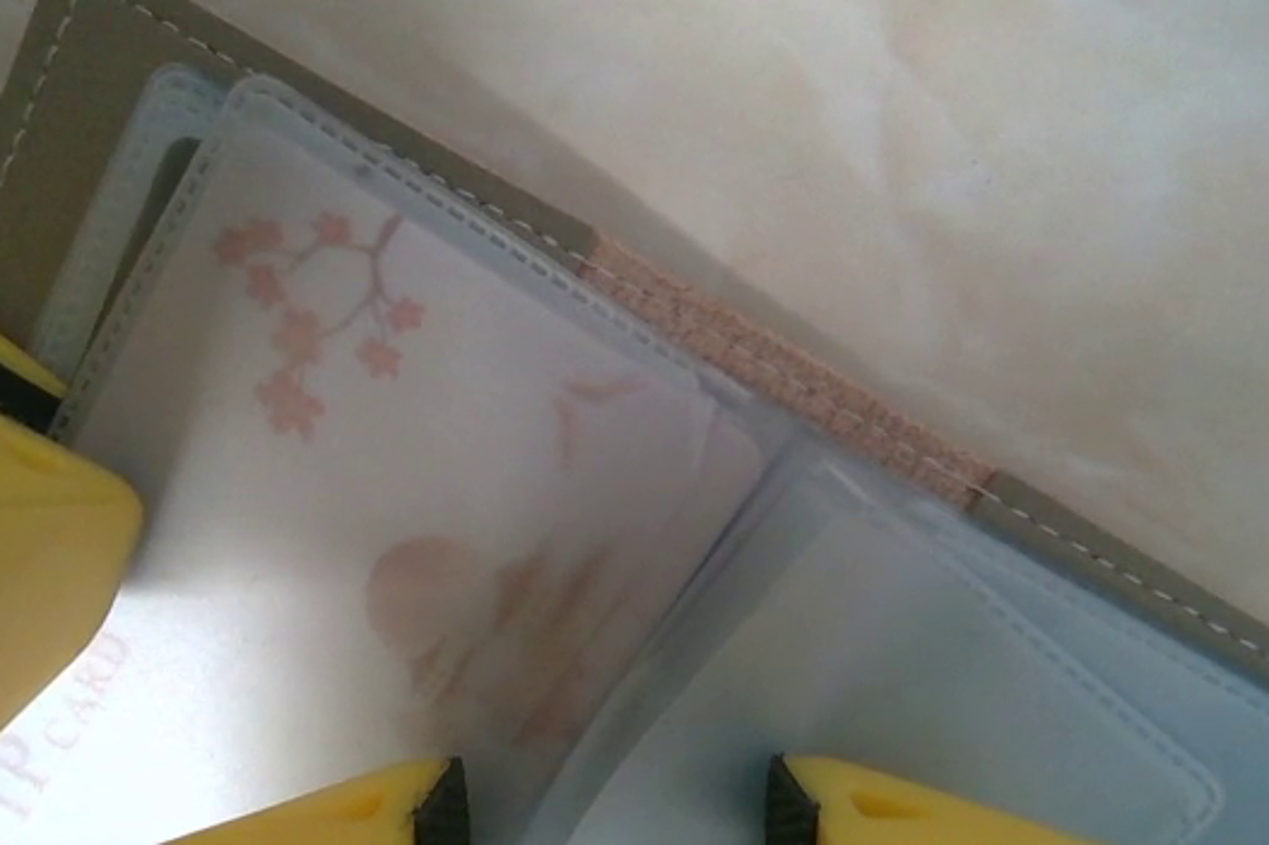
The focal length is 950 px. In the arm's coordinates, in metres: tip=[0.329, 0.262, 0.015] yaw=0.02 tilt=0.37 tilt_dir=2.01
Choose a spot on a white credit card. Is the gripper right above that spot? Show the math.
White credit card: pixel (374, 461)
Going straight down, the gripper lands at: (620, 803)
Error right in the image ≈ -0.024 m
Error up in the image ≈ 0.034 m
Image right, in the arm's axes = (cos(yaw), sin(yaw)) = (cos(0.02), sin(0.02)) = (1.000, 0.020)
Image up, in the arm's axes = (-sin(yaw), cos(yaw)) = (-0.020, 1.000)
Move = error right × image right + error up × image up = -0.024 × (1.000, 0.020) + 0.034 × (-0.020, 1.000) = (-0.025, 0.034) m
Goal = tip + move = (0.329, 0.262) + (-0.025, 0.034) = (0.304, 0.296) m
Distance to move = √((-0.025)² + 0.034²) = 0.042 m
Lined up (within 0.02 m)? 0.042 ≥ 0.02, so no
